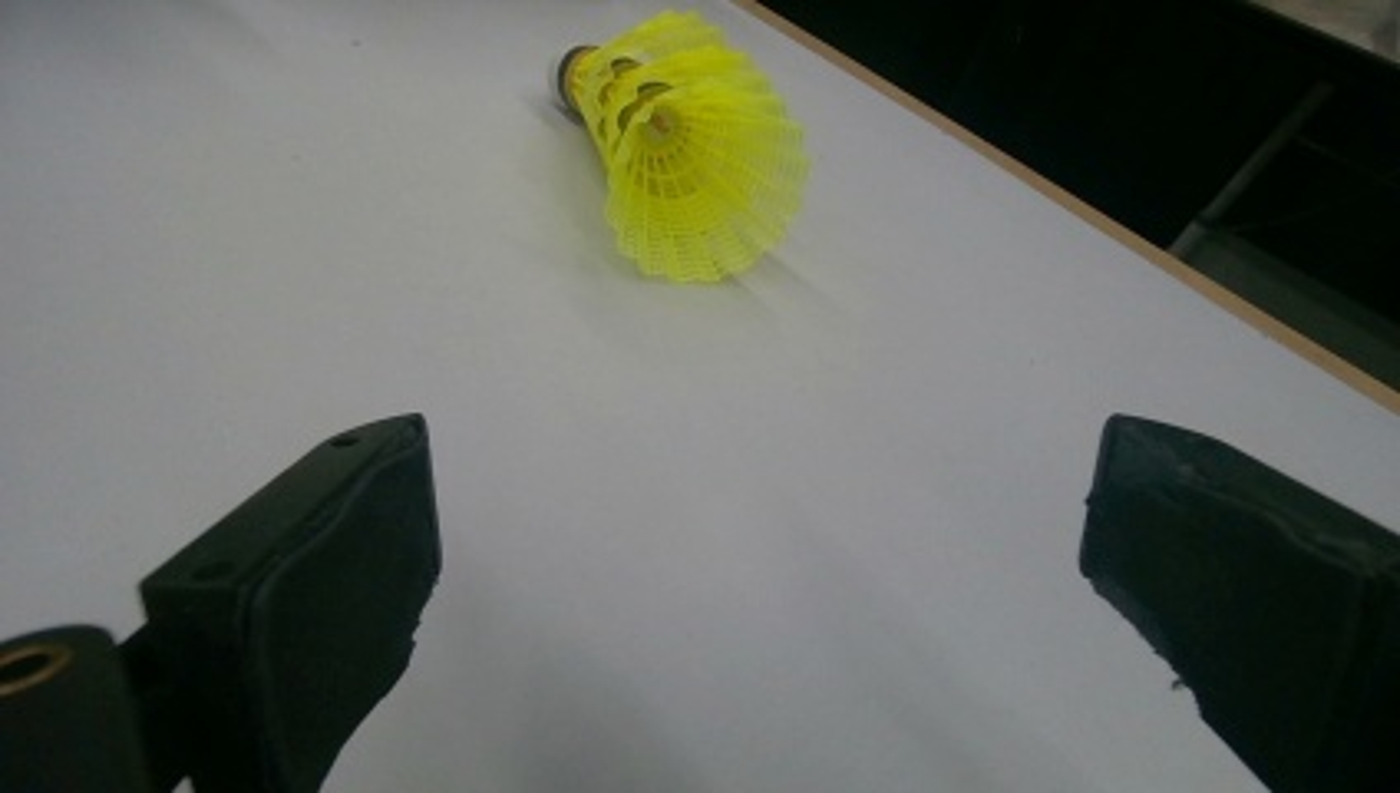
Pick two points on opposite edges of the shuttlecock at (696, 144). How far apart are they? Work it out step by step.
Physical size ≈ 5.9 cm
Edges: (605, 179), (787, 111)
Size in pixels = √((787 - 605)² + (179 - 111)²) = 194 px
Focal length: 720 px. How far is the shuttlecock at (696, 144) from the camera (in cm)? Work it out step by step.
Distance from the camera = focal length × physical size / size in pixels = 720 × 5.9 / 194 = 21.9 cm
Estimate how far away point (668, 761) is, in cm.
12.9
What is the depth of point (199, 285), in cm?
17.6
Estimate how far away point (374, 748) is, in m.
0.118
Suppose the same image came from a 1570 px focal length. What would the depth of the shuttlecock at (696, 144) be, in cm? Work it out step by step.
Distance from the camera = focal length × physical size / size in pixels = 1570 × 5.9 / 194 = 47.7 cm
